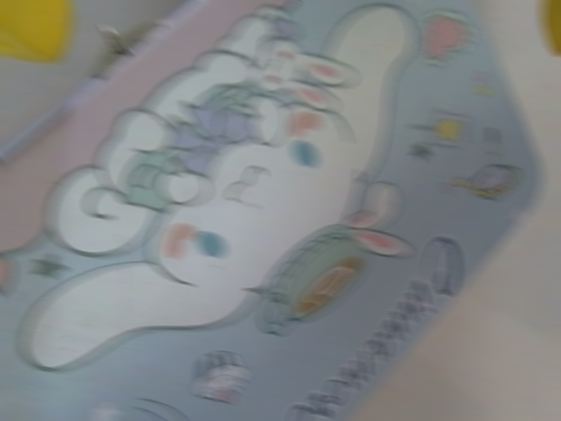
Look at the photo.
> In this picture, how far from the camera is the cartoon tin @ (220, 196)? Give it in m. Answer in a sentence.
From the viewpoint of this photo, the cartoon tin @ (220, 196) is 0.123 metres away.
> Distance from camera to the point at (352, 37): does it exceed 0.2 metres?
No
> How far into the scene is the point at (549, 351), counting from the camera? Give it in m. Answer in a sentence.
The point at (549, 351) is at a depth of 0.344 metres.
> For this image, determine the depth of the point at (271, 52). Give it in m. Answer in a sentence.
The estimated depth of the point at (271, 52) from the camera is 0.119 metres.
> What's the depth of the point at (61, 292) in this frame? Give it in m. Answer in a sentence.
The point at (61, 292) appears at a camera distance of 0.112 metres.
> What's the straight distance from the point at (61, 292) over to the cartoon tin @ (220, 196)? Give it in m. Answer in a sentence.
The real-world distance between the point at (61, 292) and the cartoon tin @ (220, 196) is approximately 0.043 metres.
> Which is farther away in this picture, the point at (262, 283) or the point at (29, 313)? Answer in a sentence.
Out of the point at (262, 283) and the point at (29, 313), the one further from the camera is the point at (262, 283).
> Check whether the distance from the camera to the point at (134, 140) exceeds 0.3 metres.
No
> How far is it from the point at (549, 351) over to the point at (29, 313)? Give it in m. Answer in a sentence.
The distance from the point at (549, 351) to the point at (29, 313) is 0.361 metres.
